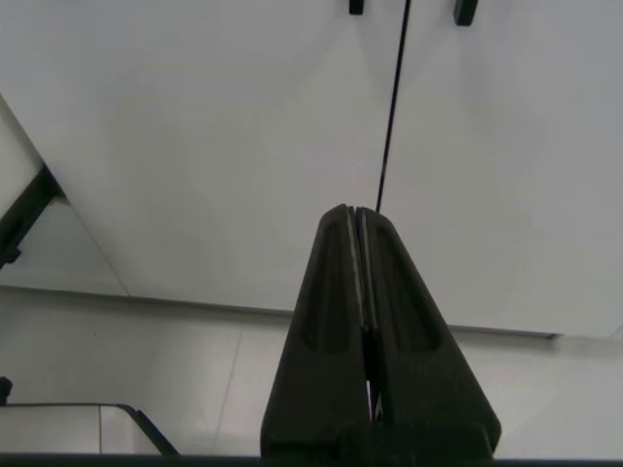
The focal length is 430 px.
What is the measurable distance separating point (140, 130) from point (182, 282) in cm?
28.4

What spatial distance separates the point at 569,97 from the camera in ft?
1.203

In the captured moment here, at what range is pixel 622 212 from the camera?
460 millimetres

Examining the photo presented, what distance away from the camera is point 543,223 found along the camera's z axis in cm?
48.9

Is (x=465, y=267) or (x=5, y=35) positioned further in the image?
(x=465, y=267)

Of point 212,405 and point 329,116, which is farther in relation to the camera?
point 212,405

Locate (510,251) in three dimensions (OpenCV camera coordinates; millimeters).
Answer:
(252, 22, 532)

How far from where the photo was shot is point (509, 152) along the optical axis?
1.368 feet

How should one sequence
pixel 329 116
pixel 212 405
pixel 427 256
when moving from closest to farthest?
pixel 329 116 < pixel 427 256 < pixel 212 405

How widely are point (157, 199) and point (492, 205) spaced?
0.391 metres

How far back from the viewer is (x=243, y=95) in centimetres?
39.8

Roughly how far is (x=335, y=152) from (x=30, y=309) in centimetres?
69.5

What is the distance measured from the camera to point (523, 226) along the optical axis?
19.53 inches

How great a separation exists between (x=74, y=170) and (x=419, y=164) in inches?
15.22

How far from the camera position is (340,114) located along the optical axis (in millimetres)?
405

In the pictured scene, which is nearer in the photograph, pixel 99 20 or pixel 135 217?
pixel 99 20

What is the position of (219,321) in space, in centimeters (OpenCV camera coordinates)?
(-16.5, 16.0, 78.1)

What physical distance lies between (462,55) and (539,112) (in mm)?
95

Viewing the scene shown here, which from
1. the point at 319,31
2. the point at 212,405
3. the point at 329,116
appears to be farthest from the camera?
the point at 212,405

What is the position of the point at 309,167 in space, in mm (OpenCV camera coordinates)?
(-2, -70, 459)

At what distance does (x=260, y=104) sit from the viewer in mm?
404

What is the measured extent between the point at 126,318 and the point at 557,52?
2.501ft

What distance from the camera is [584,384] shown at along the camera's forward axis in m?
0.707
